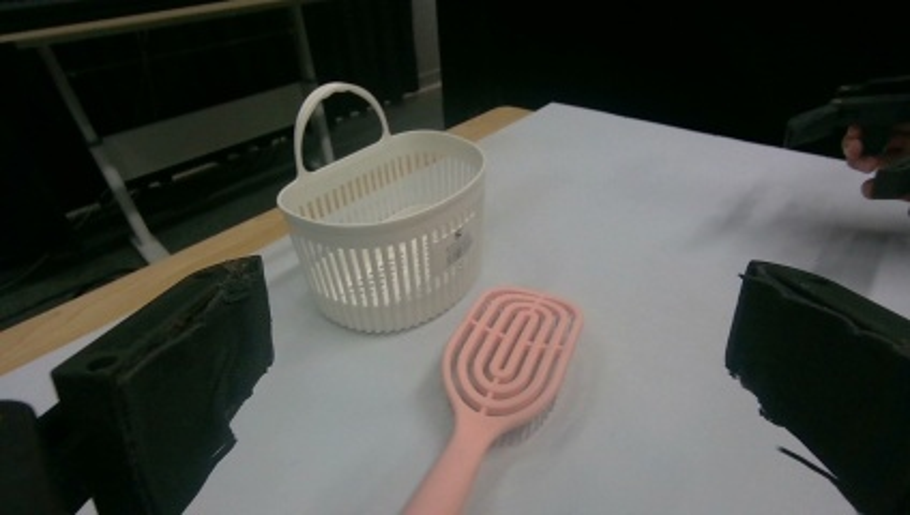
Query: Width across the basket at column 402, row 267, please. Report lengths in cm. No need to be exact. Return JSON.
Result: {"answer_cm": 15}
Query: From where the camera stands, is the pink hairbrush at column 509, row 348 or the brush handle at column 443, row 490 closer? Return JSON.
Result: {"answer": "brush handle"}
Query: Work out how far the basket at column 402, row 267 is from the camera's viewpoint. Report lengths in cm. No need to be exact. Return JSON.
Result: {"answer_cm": 31}
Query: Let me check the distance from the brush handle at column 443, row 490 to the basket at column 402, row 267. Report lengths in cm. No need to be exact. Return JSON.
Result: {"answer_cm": 14}
